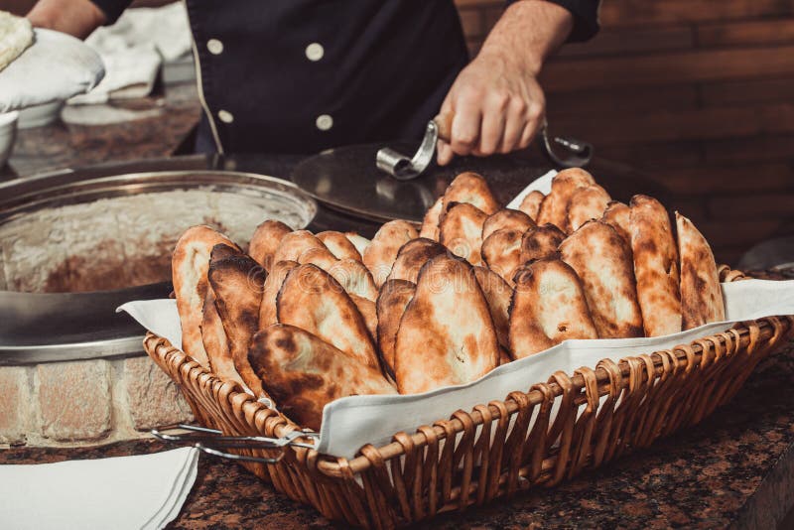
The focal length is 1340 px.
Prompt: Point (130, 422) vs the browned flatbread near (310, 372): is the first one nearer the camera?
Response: No

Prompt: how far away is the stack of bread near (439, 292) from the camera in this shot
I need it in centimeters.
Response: Approx. 117.8cm

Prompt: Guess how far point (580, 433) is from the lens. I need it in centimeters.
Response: Approx. 122.9cm

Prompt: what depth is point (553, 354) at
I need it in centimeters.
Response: Approx. 118.0cm

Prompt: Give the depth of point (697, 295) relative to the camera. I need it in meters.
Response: Approx. 1.278m

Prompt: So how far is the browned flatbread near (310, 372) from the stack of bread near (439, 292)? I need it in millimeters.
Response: Approx. 136mm

